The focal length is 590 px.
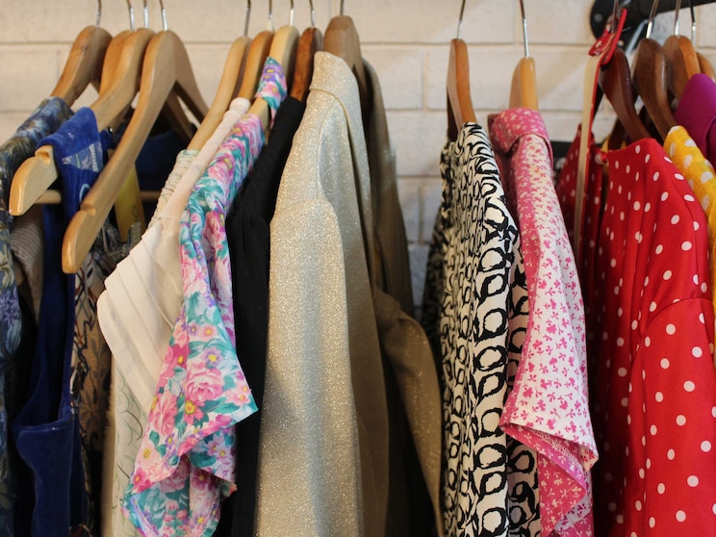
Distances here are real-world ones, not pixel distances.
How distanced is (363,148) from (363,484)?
1.04 feet

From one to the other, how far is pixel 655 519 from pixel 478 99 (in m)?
0.68

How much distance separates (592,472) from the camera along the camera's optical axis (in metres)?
0.55

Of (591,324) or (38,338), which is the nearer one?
(38,338)

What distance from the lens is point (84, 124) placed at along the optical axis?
518mm

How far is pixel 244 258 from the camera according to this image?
444 mm

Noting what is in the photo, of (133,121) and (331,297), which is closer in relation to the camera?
(331,297)

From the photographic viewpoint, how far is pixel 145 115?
23.3 inches

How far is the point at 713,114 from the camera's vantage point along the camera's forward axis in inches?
20.1

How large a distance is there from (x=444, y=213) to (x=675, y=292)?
0.99ft

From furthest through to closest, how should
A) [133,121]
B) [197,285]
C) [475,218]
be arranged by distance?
1. [133,121]
2. [475,218]
3. [197,285]

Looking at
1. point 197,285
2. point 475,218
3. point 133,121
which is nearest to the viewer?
point 197,285

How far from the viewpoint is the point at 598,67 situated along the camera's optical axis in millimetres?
620

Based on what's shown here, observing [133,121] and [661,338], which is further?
[133,121]

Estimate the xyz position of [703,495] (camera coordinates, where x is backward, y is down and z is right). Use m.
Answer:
(-0.40, 0.15, 0.23)

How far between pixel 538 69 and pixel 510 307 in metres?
0.59

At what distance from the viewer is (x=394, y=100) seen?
925mm

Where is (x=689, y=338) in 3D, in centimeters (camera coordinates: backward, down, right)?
(-41, 5, 23)

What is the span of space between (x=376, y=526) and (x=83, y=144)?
1.39 ft

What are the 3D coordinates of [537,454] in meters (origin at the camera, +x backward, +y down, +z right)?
(-0.43, 0.14, 0.13)

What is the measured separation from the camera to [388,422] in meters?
0.57

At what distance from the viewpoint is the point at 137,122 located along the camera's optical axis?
58 cm

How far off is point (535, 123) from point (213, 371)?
38cm
